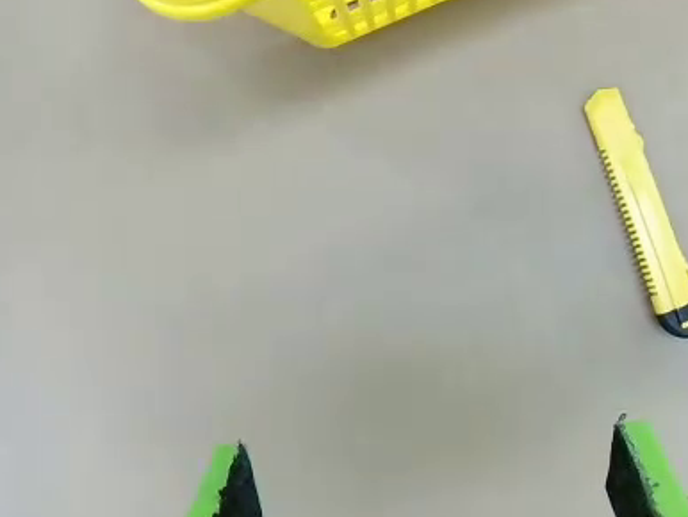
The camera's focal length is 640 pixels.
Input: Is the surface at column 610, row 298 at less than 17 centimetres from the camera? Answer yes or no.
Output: no
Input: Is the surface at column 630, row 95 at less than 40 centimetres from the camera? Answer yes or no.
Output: yes
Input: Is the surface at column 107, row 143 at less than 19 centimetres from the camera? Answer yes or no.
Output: no
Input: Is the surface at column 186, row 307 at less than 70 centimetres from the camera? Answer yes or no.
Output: yes
